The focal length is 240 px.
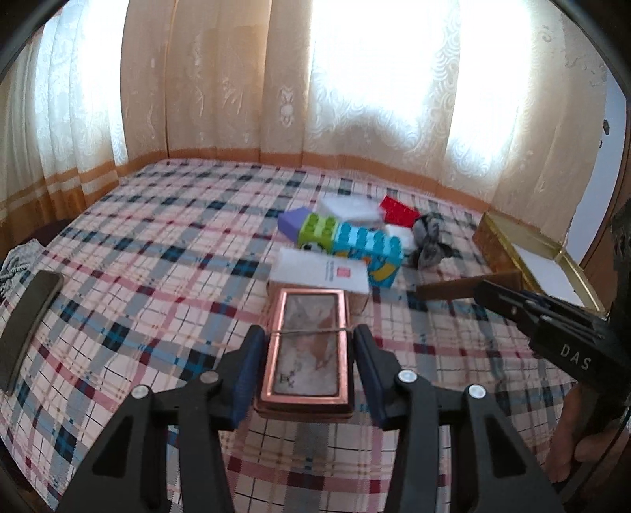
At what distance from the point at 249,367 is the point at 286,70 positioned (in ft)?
1.402

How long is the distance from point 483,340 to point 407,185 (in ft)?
1.130

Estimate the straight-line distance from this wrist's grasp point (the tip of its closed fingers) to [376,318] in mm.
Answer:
85

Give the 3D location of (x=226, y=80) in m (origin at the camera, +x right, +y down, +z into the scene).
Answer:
(-0.151, -0.349, 0.323)

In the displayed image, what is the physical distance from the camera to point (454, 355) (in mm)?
169

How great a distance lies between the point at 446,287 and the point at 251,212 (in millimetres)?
237

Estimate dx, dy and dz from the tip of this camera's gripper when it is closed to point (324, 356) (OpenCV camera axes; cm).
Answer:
(0.7, 0.3, -3.1)

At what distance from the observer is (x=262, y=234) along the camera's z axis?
0.861 ft

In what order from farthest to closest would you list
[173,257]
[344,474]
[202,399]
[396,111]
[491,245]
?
1. [396,111]
2. [491,245]
3. [173,257]
4. [344,474]
5. [202,399]

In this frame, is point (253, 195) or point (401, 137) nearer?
point (253, 195)

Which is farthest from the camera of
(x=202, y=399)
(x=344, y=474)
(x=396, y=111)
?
(x=396, y=111)

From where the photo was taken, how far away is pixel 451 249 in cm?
22.4

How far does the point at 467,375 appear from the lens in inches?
6.05

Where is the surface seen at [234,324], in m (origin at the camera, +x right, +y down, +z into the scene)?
(-0.056, 0.041, 0.172)

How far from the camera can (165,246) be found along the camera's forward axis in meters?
0.229

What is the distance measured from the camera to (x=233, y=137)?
0.411 m

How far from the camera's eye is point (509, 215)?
1.328ft

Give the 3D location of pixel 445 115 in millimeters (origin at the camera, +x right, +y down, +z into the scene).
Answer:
(240, -270, 306)

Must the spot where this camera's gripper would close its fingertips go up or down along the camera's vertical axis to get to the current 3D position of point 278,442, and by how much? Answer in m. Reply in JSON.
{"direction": "down", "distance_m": 0.066}

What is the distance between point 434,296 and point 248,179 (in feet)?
1.083

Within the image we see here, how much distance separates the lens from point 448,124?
32.0 cm

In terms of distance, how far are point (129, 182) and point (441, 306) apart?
0.546 m

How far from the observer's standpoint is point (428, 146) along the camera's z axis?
1.185 feet

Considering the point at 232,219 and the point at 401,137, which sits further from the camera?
the point at 401,137

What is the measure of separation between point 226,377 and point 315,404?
0.116 ft

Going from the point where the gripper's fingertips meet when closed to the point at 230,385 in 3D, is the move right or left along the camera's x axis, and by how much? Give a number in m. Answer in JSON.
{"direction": "left", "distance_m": 0.026}
